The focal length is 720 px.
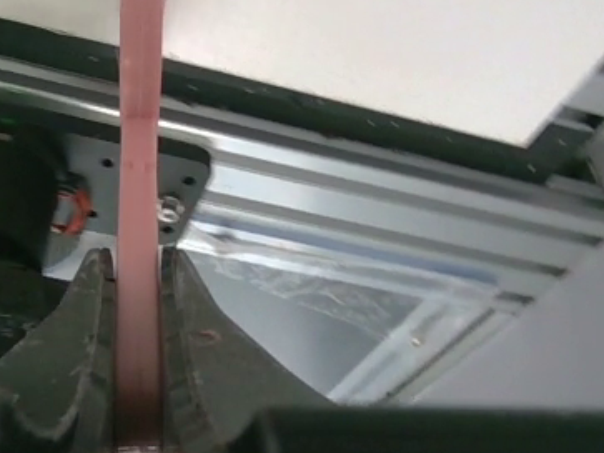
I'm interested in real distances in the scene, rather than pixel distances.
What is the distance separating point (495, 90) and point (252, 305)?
0.194 metres

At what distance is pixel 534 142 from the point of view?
0.369 metres

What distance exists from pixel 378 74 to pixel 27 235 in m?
0.162

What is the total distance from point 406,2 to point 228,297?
21.4cm

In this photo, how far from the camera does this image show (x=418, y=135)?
35.4 cm

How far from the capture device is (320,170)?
1.153 feet

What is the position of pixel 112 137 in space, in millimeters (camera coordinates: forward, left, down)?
(327, 89, -42)

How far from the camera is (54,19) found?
269 millimetres

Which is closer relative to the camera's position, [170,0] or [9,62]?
[170,0]

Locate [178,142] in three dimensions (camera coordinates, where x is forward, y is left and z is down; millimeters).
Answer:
(327, 57, -39)

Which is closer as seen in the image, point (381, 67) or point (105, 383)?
point (105, 383)

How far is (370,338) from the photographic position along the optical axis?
0.479 metres

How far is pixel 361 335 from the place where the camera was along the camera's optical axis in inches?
18.76

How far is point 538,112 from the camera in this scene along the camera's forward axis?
33.5cm

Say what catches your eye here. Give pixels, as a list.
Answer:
- pink hand brush [147, 24]

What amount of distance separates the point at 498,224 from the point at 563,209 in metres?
0.031

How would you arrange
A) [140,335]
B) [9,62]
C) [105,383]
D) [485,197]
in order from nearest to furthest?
[105,383] → [140,335] → [9,62] → [485,197]

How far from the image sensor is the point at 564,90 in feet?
1.070
